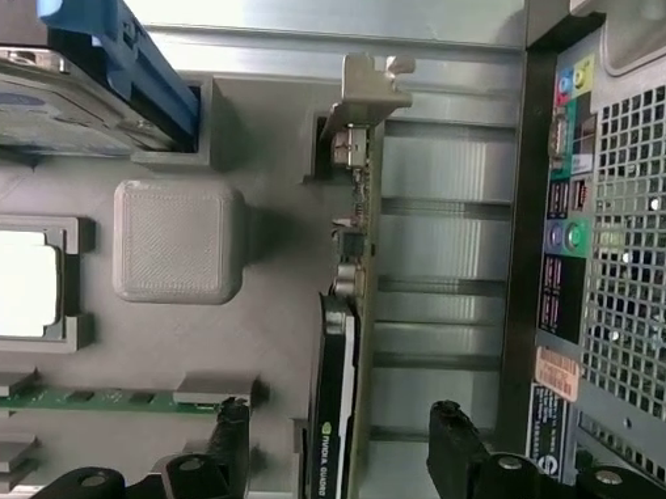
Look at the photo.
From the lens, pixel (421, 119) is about 26 centimeters away.
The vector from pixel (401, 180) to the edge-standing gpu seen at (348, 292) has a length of 9 centimeters.
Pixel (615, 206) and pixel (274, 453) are 19 centimeters apart.
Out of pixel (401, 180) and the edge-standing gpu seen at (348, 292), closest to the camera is the edge-standing gpu seen at (348, 292).
